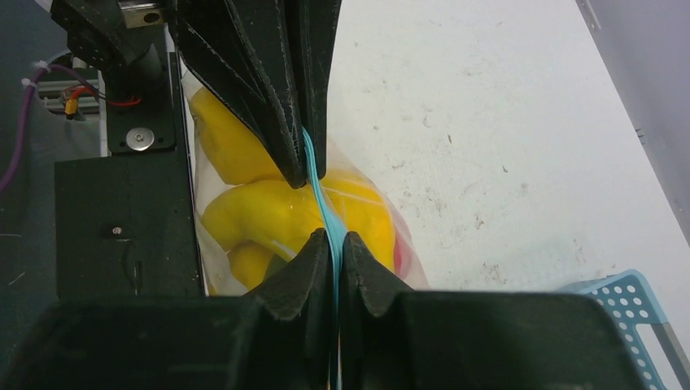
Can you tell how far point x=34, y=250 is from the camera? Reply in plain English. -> Looking through the camera, point x=34, y=250 is about 0.352 m away.
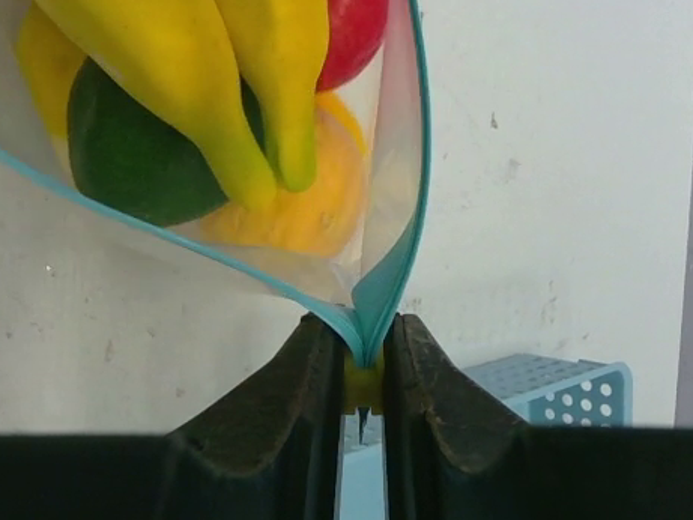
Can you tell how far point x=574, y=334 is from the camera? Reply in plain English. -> Looking through the camera, point x=574, y=334 is about 0.536 m away.
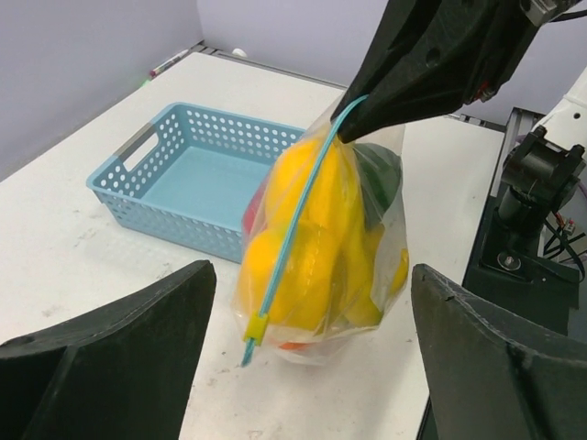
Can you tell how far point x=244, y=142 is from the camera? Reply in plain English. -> Looking through the camera, point x=244, y=142 is about 0.644 m away.
